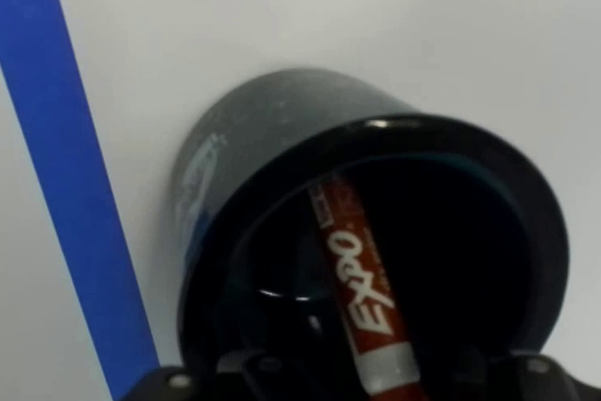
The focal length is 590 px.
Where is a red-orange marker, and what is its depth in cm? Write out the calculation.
Location: (358, 274)
Edge pixels: (348, 336), (402, 317)
Size in the image = sqrt((402 - 348)^2 + (336 - 317)^2) = 57 px
Real size: about 1.6 cm
Distance = focal length * real size / size in the image = 590 * 1.6 / 57 = 16.6 cm
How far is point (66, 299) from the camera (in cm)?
23.4
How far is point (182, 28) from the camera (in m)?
0.20
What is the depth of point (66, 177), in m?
0.21
